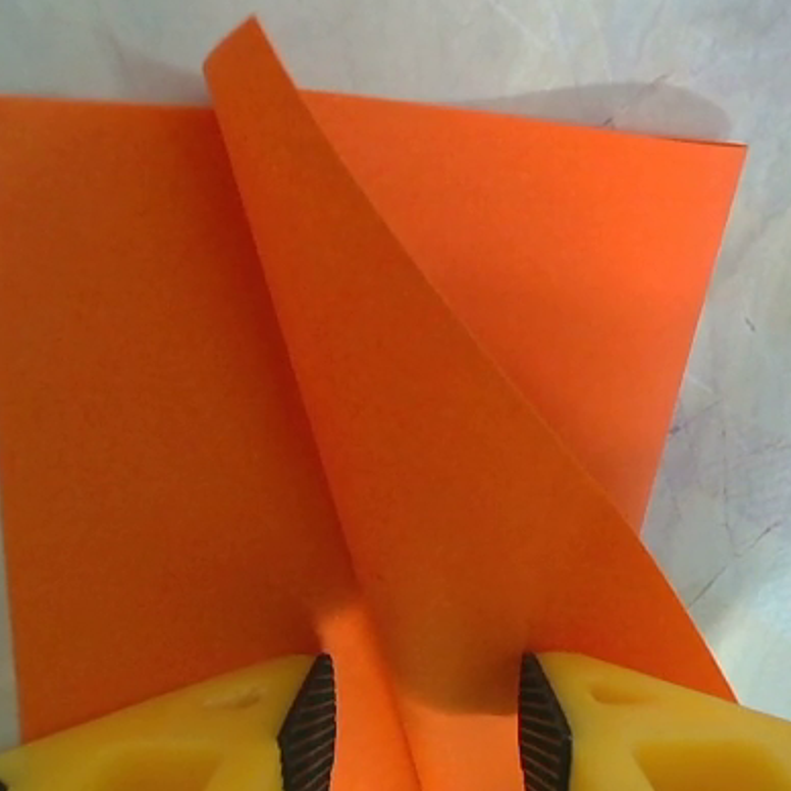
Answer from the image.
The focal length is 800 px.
**Question:** How big is the sideways gap from the hand to the orange sheet near (339, 355), and which way? (Unit: centimeters) Count left as positive.
**Answer:** +0.8

**Question:** Homework: given the wrist camera view, must the robot's hand move up or down to point directly at the orange sheet near (339, 355)?
**Answer:** up

**Question:** Tell me how far into the scene the orange sheet near (339, 355) sits, measured from the camera. (Unit: centimeters)
**Answer:** 7.1

